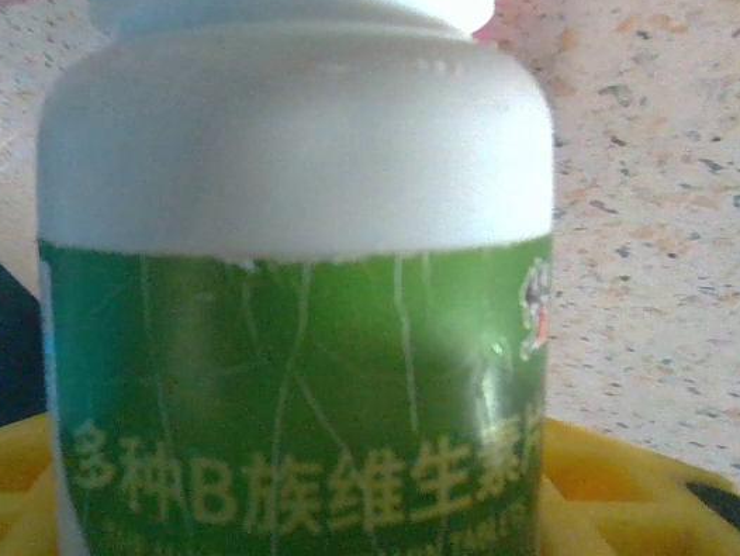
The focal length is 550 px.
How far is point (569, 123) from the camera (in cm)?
9.7
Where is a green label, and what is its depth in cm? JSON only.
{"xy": [259, 407], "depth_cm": 4.4}
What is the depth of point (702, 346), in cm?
12.3
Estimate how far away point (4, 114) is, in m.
0.230
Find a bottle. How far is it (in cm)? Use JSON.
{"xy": [297, 176], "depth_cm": 4.3}
